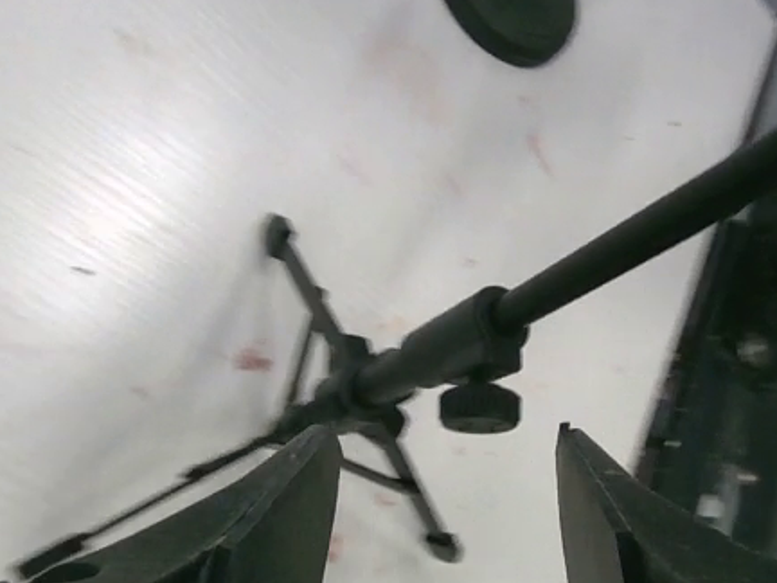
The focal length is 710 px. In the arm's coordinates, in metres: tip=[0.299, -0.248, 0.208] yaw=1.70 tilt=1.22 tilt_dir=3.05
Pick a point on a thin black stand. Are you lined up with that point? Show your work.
Thin black stand: at (384, 425)
Going straight down, the gripper lands at: (233, 504)
Error right in the picture ≈ 0.025 m
Error up in the picture ≈ 0.022 m
Picture right, in the arm's axes = (cos(yaw), sin(yaw)) = (cos(1.70), sin(1.70)) = (-0.129, 0.992)
Picture up, in the arm's axes = (-sin(yaw), cos(yaw)) = (-0.992, -0.129)
Move = error right * picture right + error up * picture up = 0.025 * (-0.129, 0.992) + 0.022 * (-0.992, -0.129) = (-0.025, 0.022) m
New position = tip + move = (0.299, -0.248) + (-0.025, 0.022) = (0.274, -0.226) m
Length of the move = sqrt((-0.025)^2 + 0.022^2) = 0.033 m
Lined up (within 0.02 m)? 0.033 >= 0.02, so no
